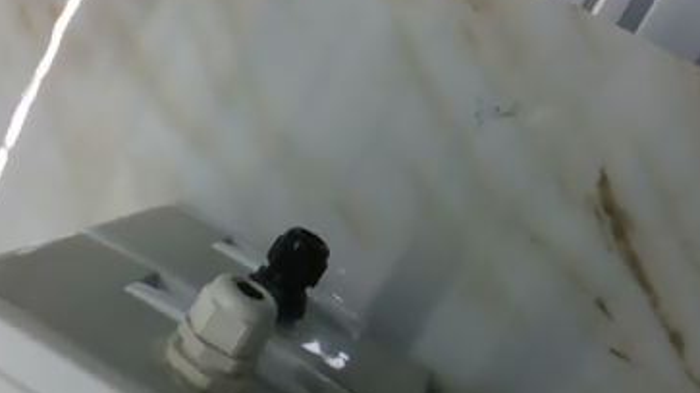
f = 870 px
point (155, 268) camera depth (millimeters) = 357
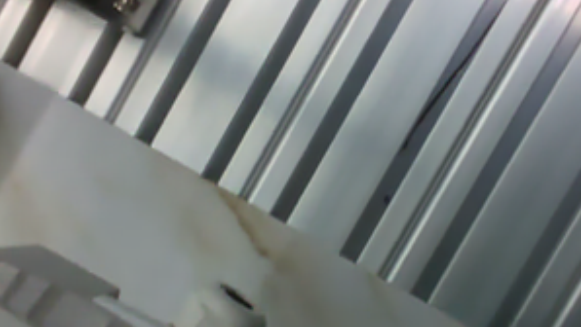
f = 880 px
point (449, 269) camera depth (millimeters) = 423
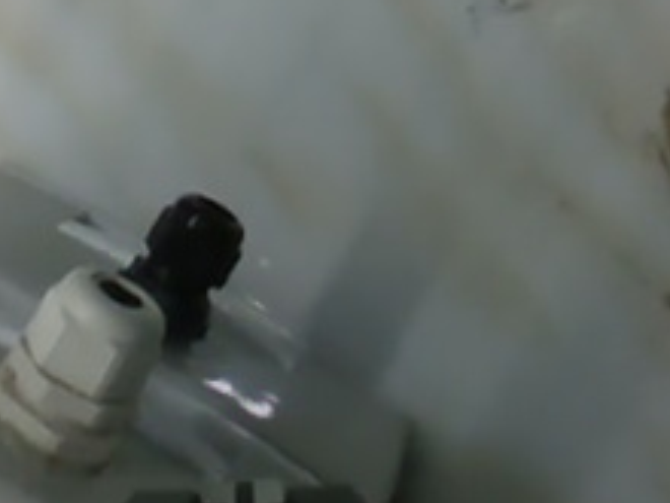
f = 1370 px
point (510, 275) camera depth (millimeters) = 438
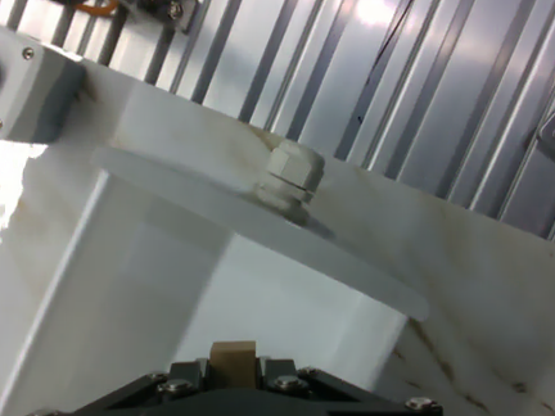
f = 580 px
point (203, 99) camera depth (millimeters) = 447
